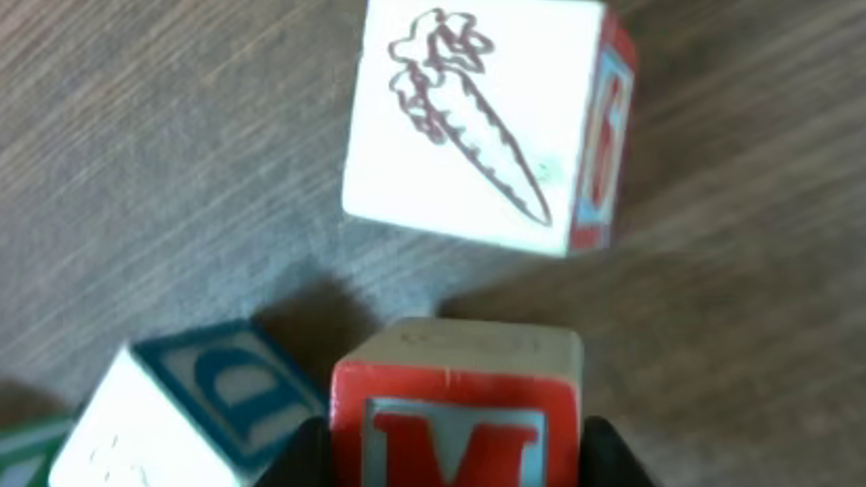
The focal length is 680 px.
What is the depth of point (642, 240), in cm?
10.3
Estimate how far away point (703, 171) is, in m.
0.100
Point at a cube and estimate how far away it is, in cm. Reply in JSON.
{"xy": [455, 391], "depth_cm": 8.0}
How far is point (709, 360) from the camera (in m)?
0.100
